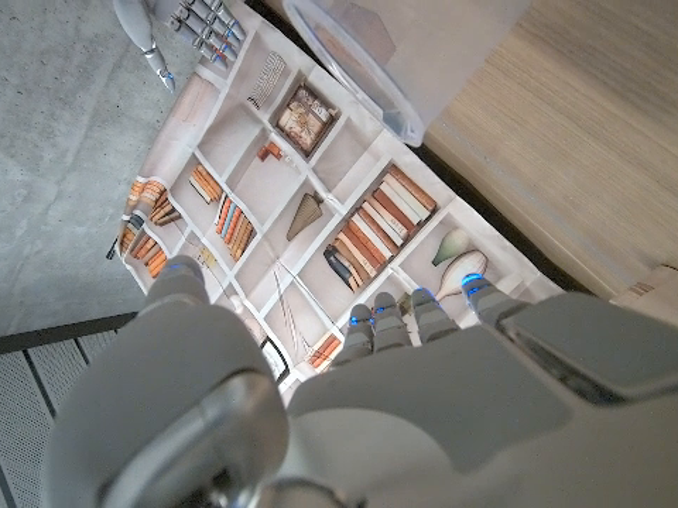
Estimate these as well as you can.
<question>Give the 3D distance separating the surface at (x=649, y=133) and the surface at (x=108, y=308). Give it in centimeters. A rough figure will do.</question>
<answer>About 194 centimetres apart.</answer>
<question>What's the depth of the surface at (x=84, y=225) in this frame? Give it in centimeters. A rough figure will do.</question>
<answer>Somewhere near 111 centimetres.</answer>
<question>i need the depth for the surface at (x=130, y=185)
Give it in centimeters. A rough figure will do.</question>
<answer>Looks like 114 centimetres.</answer>
